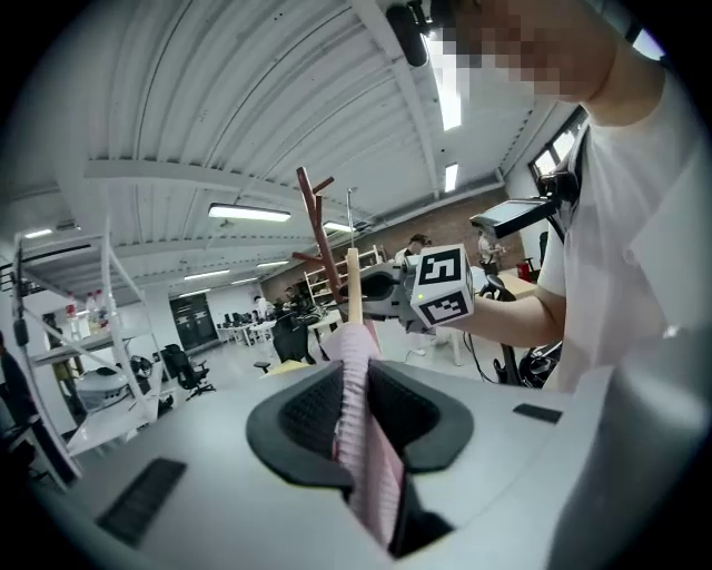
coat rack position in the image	column 316, row 222
